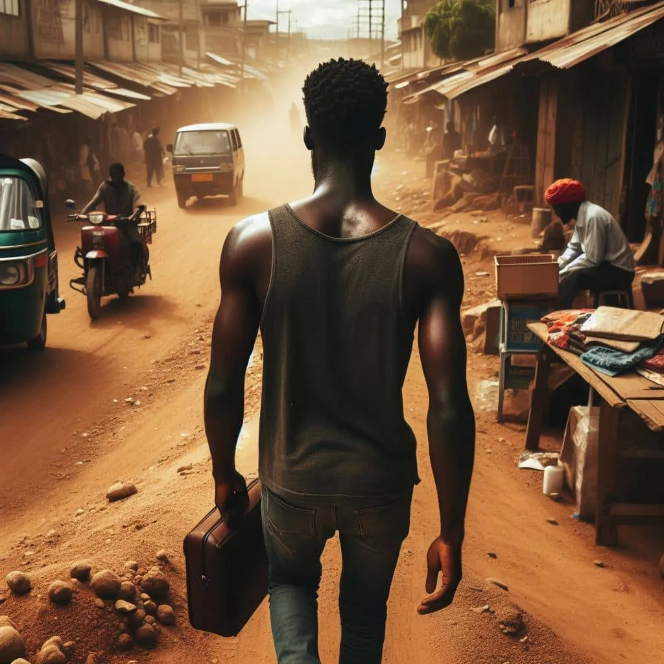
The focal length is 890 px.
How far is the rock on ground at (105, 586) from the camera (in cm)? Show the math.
Opposite edges: (89, 584), (121, 584)
True size: about 13.0 cm
Apparent size = 121 - 89 = 32 px
Distance = focal length * true size / apparent size = 890 * 13.0 / 32 = 361.6 cm
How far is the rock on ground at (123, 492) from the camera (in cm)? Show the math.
Opposite edges: (104, 496), (136, 487)
True size: about 21.8 cm
Apparent size = sqrt((136 - 104)^2 + (496 - 487)^2) = 33 px
Distance = focal length * true size / apparent size = 890 * 21.8 / 33 = 587.9 cm
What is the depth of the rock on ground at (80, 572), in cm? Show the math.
Opposite edges: (69, 573), (91, 573)
True size: about 9.0 cm
Apparent size = 91 - 69 = 22 px
Distance = focal length * true size / apparent size = 890 * 9.0 / 22 = 364.1 cm
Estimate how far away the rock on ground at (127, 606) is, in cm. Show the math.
Opposite edges: (114, 603), (136, 611)
True size: about 9.6 cm
Apparent size = sqrt((136 - 114)^2 + (611 - 603)^2) = 23 px
Distance = focal length * true size / apparent size = 890 * 9.6 / 23 = 371.5 cm
